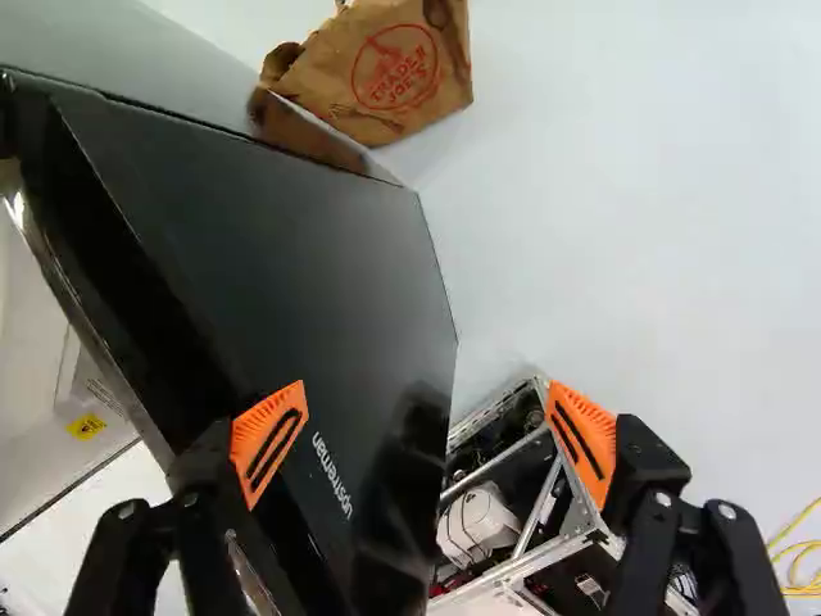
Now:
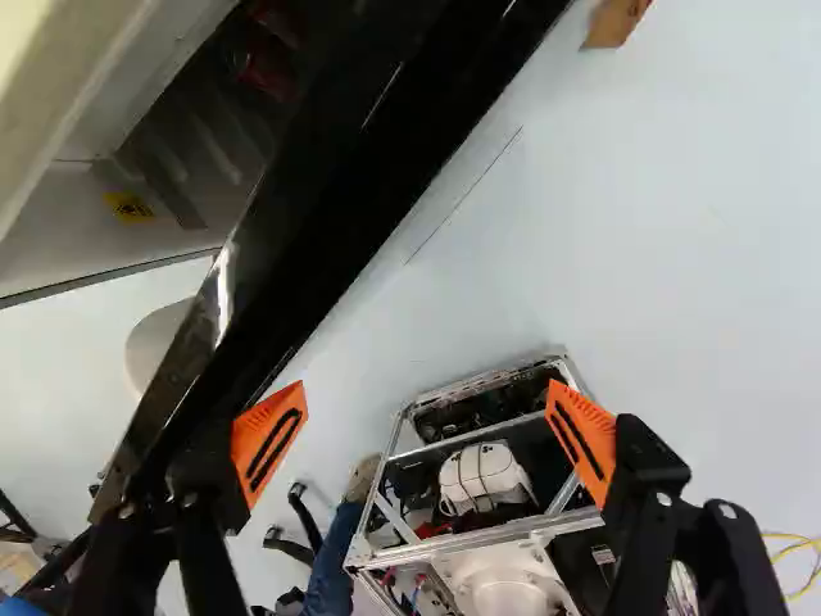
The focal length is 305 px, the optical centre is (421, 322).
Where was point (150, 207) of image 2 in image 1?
[102, 420]
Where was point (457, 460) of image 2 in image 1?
[446, 515]
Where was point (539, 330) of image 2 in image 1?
[510, 357]
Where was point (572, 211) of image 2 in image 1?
[492, 247]
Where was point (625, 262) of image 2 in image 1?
[561, 273]
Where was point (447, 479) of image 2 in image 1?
[440, 537]
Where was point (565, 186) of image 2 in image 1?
[476, 230]
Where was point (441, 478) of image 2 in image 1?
[438, 536]
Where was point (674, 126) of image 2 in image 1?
[549, 146]
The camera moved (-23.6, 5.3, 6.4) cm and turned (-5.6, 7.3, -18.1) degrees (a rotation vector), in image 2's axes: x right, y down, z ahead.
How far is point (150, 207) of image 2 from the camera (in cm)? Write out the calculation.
Match in image 1: (102, 420)
Lens distortion: too large to triangulate
Depth by eye ≈ 27.8 cm
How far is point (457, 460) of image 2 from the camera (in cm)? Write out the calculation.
Match in image 1: (446, 515)
Lens distortion: small
With the camera's turn undone = (446, 515) rotated by (5.6, -7.3, 18.1) degrees = (353, 470)
Shift in x = 353 - 457 = -104 px
Pixels from centre = 353 - 421 = -68 px
Depth = (focal length · move right - pixels from centre · move ahead) / shift = (305 · (-23.6) - (-68) · 6.4) / (-104) = (-7198 - (-435.2)) / (-104) = -6762.8 / (-104) = 65.0 cm
